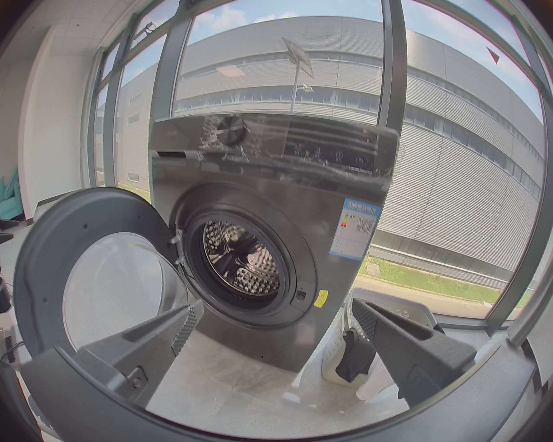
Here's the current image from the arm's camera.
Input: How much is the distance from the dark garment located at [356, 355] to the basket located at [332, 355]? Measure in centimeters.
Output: Approximately 18 centimeters.
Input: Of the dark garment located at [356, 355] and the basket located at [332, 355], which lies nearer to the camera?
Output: The dark garment.
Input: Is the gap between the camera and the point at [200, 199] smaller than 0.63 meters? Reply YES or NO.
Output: YES
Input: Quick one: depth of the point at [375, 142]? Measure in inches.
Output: Roughly 9 inches.
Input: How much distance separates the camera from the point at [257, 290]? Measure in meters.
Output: The camera is 0.55 meters from the point at [257, 290].
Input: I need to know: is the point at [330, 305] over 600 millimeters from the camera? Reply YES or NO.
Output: NO
